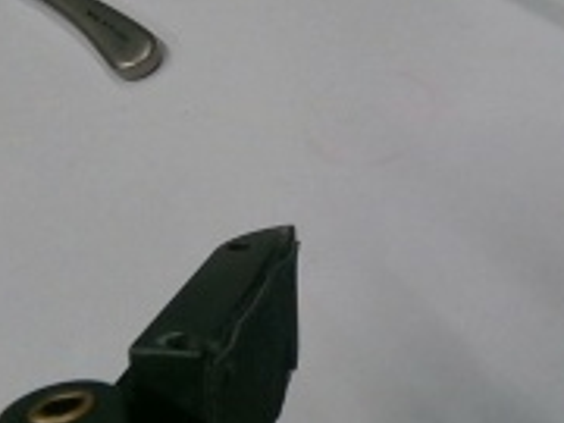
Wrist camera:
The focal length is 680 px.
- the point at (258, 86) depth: 225 mm
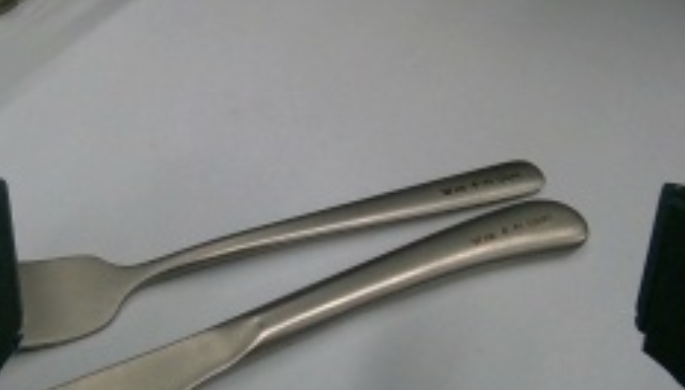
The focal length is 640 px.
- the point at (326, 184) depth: 195 mm
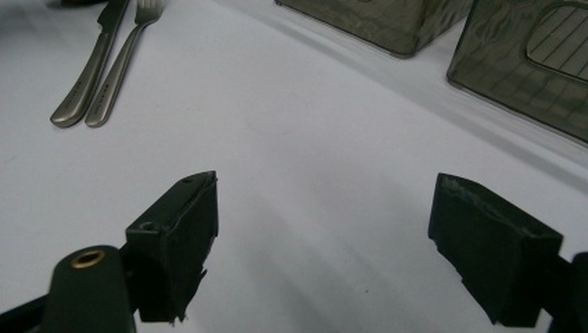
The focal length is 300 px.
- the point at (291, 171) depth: 162 mm
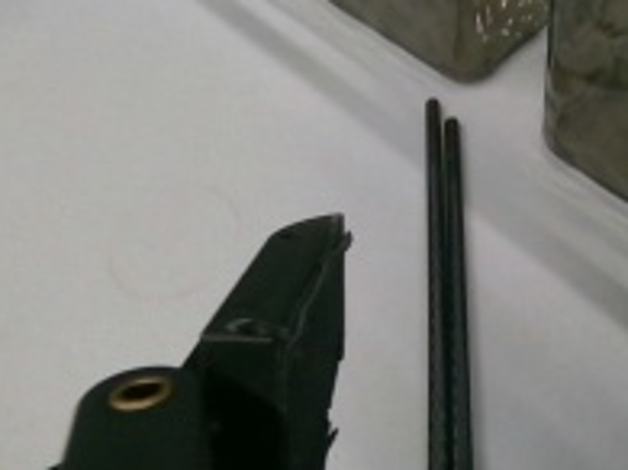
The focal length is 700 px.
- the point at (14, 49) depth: 281 mm
